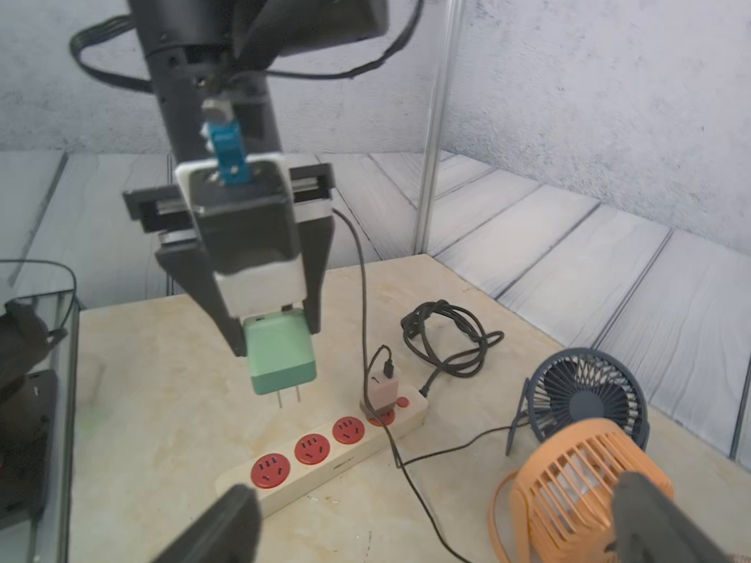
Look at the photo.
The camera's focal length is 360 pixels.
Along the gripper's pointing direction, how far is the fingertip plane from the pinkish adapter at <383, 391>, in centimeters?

25.8

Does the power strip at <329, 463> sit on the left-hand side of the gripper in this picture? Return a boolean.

true

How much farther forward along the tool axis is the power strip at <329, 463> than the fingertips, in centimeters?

19.3

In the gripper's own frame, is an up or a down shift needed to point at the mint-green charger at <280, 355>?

down

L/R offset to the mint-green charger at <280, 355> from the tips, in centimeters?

left 8.6

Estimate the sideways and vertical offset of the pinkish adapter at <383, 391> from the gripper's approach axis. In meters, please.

left 0.040 / down 0.201

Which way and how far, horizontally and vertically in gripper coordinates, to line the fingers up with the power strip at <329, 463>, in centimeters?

left 9.1 / down 23.2

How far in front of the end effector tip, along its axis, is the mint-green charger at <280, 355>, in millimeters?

120

